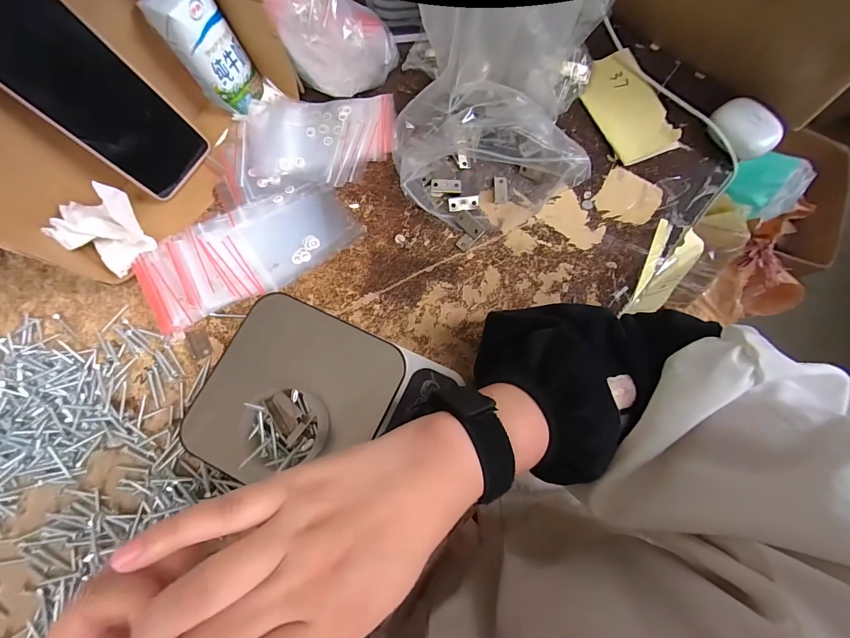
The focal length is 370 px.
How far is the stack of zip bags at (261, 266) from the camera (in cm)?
34.7
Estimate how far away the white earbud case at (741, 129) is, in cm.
36.0
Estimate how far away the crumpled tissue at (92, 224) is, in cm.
34.3
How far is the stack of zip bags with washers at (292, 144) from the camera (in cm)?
38.4
